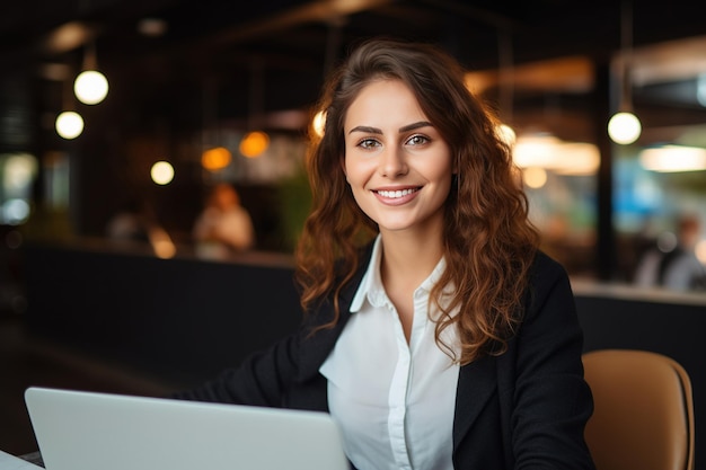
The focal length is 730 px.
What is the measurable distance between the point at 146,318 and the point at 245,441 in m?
5.26

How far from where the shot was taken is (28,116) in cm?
1388

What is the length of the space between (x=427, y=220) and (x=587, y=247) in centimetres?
834

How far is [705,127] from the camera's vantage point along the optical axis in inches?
376

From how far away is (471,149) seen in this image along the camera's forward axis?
57.0 inches

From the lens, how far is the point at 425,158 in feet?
4.51

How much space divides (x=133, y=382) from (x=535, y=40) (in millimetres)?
4785

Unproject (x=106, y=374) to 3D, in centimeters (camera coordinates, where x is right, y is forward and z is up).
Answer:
(-203, 600, -115)

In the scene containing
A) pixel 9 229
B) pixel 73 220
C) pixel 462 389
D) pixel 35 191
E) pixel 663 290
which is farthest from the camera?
pixel 35 191

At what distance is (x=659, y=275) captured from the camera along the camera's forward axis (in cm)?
586

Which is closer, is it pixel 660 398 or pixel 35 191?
pixel 660 398

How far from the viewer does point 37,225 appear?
27.1 ft

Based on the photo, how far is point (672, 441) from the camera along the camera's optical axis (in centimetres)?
146

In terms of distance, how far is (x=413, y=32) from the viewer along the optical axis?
7.46m

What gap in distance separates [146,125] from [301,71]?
3.89 metres

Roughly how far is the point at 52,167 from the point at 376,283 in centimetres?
1892

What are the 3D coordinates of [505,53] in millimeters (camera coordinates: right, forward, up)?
(1508, 7180, 1792)

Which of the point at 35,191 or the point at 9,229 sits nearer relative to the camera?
the point at 9,229

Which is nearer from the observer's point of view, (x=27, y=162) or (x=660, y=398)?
(x=660, y=398)

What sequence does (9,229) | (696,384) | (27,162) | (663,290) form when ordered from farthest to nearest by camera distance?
(27,162)
(9,229)
(663,290)
(696,384)

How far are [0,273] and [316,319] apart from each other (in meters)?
10.3

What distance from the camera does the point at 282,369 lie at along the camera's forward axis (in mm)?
1655

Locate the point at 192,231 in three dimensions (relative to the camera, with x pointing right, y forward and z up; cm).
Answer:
(-274, 1242, 6)
